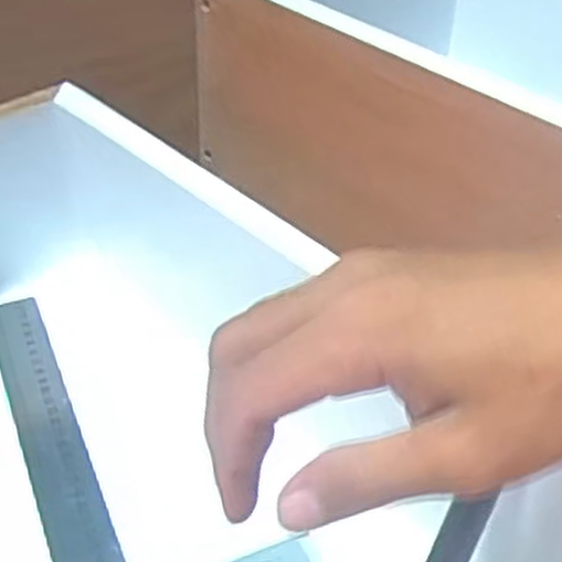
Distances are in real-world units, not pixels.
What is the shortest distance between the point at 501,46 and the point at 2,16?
753 millimetres

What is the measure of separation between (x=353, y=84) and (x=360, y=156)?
2.23 inches

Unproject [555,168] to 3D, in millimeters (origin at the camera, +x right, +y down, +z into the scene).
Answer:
(162, -66, 502)

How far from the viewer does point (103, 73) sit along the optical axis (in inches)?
55.72

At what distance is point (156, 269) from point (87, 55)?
2.401 ft

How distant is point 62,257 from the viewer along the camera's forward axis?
0.727 m

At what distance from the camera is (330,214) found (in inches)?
26.32

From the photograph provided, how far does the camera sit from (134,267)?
0.756 m

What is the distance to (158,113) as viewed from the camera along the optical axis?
1.491m

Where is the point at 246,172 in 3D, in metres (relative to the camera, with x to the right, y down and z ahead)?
(-0.028, -0.089, 0.718)

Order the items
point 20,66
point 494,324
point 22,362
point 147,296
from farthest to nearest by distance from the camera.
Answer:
point 20,66 → point 147,296 → point 22,362 → point 494,324

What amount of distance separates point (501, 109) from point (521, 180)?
1.82 inches

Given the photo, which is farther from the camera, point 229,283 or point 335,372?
point 229,283

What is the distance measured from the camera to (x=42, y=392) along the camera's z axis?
1.956 feet

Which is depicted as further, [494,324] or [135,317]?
[135,317]

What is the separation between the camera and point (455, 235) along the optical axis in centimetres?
57.7

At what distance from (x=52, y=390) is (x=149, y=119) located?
0.969 meters

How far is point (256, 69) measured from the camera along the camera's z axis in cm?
66.9

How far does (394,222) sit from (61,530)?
297 mm

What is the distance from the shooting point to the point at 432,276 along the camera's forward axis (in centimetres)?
26.5

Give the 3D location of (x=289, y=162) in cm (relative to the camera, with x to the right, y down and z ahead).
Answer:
(0.7, -9.3, 68.1)

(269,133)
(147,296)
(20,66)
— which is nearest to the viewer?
(269,133)

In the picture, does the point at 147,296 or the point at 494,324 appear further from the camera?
the point at 147,296
